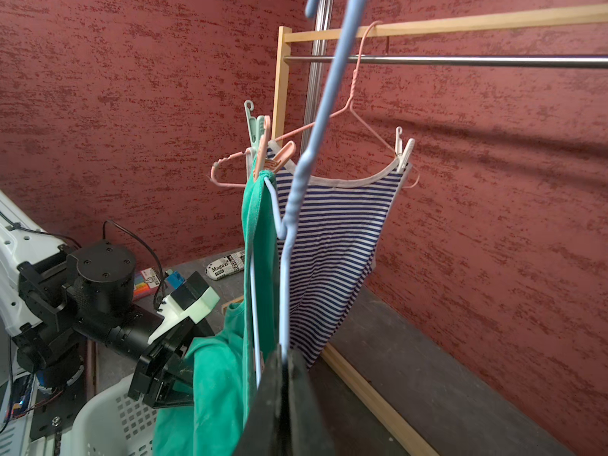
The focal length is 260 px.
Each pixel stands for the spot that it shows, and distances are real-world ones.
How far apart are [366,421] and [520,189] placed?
1.631 ft

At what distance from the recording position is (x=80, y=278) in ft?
0.884

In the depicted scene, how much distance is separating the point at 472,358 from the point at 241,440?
0.747 m

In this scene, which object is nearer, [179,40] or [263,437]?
[263,437]

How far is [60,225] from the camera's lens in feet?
1.969

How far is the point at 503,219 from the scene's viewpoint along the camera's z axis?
0.541 metres

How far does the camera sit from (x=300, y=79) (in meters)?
0.844

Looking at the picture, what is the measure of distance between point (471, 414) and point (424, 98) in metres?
0.635

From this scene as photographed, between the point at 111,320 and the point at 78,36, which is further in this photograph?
the point at 78,36

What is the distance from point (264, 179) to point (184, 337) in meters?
0.260

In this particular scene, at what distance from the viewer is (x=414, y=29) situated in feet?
1.041

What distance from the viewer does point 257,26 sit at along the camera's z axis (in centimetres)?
69.6

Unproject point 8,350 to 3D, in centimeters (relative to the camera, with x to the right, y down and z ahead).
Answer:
(-61.0, 23.6, 47.7)

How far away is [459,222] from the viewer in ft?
1.989

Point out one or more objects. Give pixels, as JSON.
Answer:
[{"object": "pink clothespin", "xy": [278, 158]}]

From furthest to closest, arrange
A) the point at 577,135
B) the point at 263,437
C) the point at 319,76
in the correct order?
the point at 319,76 > the point at 577,135 > the point at 263,437

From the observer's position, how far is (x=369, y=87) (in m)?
0.719

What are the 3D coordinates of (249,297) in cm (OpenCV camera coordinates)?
(-3.2, 3.7, 14.5)
